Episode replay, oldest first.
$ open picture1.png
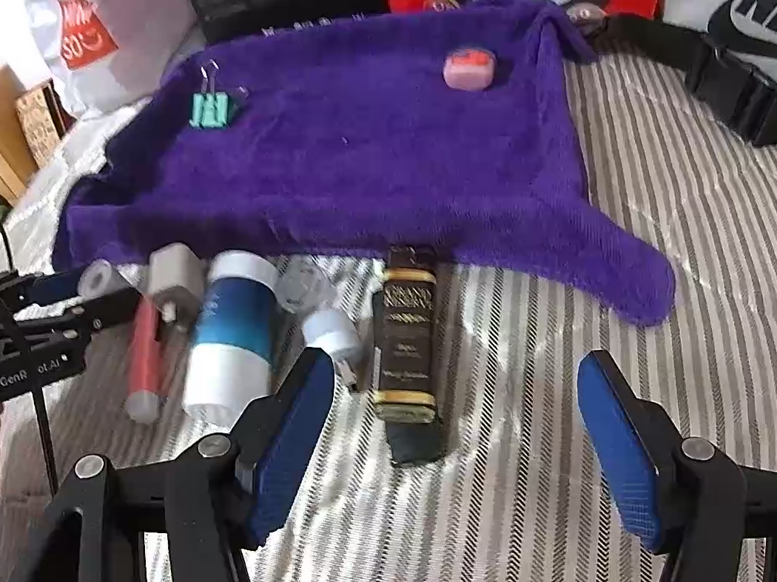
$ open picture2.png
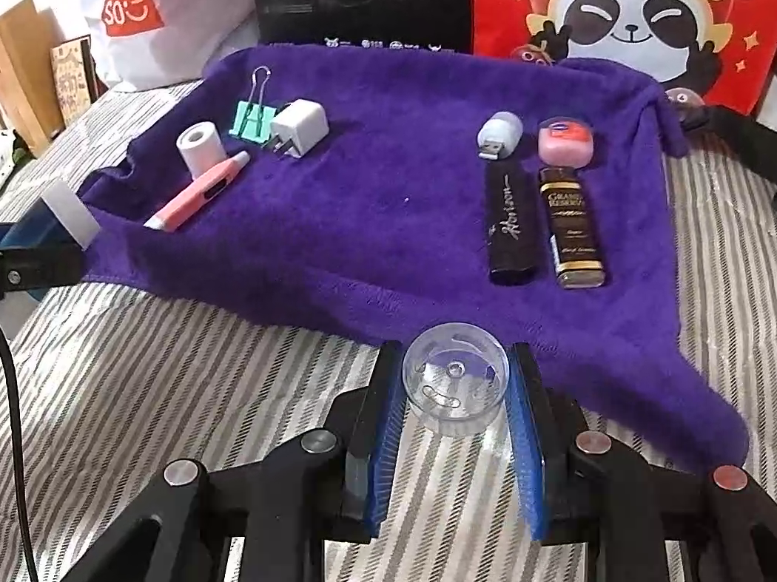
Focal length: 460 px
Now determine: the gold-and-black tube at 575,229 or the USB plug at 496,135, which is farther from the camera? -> the USB plug
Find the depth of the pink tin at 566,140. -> around 0.258 m
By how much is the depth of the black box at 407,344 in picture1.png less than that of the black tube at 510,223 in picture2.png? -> 0.052 m
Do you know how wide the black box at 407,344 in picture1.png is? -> around 0.021 m
